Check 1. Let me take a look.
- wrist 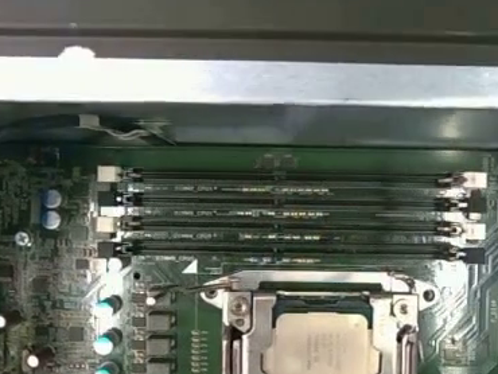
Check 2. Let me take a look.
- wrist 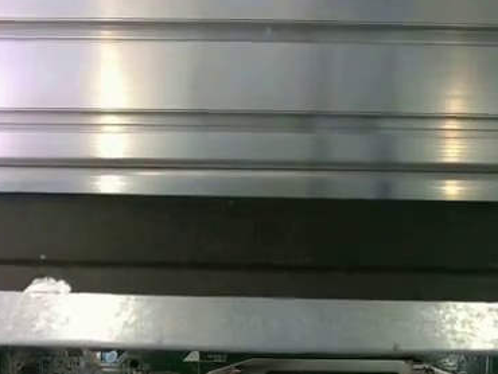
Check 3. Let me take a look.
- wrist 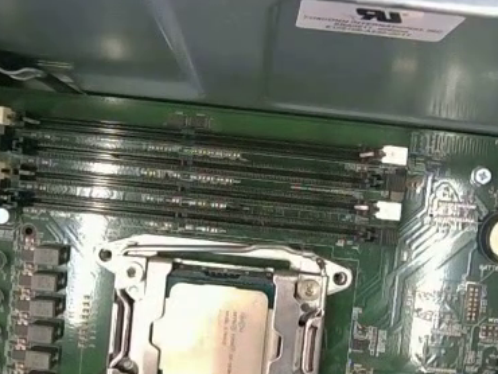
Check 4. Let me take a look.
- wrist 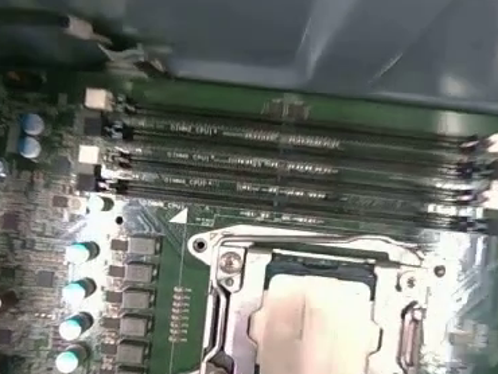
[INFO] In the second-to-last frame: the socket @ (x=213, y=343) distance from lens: 21 cm
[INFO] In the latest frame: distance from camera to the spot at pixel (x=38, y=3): 16 cm
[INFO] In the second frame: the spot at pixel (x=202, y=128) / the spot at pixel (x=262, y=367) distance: 10 cm
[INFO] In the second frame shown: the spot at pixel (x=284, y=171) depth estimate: 23 cm
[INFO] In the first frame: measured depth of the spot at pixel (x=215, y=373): 23 cm
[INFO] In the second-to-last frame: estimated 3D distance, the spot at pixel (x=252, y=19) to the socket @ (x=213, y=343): 14 cm
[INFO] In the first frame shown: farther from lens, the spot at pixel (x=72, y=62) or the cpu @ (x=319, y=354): the cpu @ (x=319, y=354)
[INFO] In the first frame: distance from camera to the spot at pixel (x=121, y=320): 23 cm
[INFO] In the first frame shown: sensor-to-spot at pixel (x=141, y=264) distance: 24 cm
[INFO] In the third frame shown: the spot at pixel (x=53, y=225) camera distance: 22 cm
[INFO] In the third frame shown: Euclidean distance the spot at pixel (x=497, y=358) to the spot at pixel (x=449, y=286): 4 cm
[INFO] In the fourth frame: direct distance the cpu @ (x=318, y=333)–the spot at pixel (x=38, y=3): 15 cm
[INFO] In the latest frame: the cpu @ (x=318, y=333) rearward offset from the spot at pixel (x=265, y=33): 4 cm
